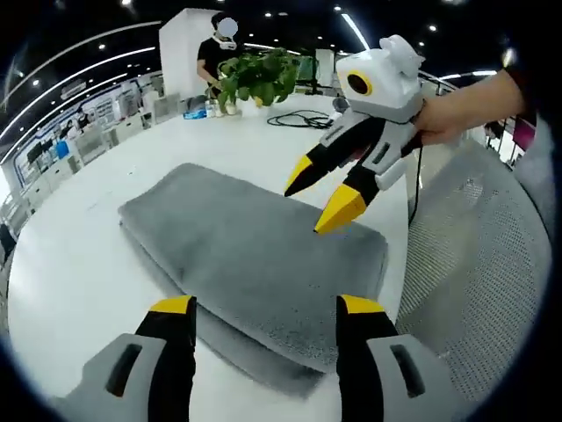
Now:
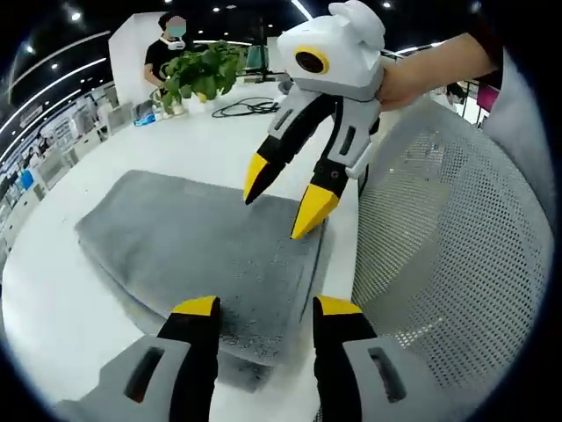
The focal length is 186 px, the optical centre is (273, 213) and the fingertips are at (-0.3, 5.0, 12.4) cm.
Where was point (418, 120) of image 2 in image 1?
[464, 160]
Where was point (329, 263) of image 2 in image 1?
[384, 280]
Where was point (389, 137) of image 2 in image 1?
[440, 175]
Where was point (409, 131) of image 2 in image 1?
[457, 172]
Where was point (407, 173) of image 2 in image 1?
[449, 207]
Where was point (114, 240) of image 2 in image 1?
[165, 229]
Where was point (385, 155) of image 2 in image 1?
[434, 191]
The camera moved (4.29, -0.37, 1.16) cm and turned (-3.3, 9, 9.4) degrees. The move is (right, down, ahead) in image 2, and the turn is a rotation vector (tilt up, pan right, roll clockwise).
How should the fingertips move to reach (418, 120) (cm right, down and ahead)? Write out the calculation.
In image 1: (464, 160)
Lens distortion: too large to triangulate
Depth by eye ≈ 16.8 cm
Right of the camera ≈ 19.5 cm
Down from the camera ≈ -12.5 cm
Offset = (right, down, depth) − fingertips = (19.5, -12.5, 16.8) − (-0.3, 5.0, 12.4) = (19.8, -17.5, 4.4) cm
Is that point where the fingertips would close? no
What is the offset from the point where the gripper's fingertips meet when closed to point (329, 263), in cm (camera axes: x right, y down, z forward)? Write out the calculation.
In image 1: (384, 280)
Lens distortion: too large to triangulate
Depth by eye ≈ 17.2 cm
Right of the camera ≈ 5.5 cm
Down from the camera ≈ 4.9 cm
Offset = (right, down, depth) − fingertips = (5.5, 4.9, 17.2) − (-0.3, 5.0, 12.4) = (5.8, -0.1, 4.8) cm
Is that point where the fingertips would close? no
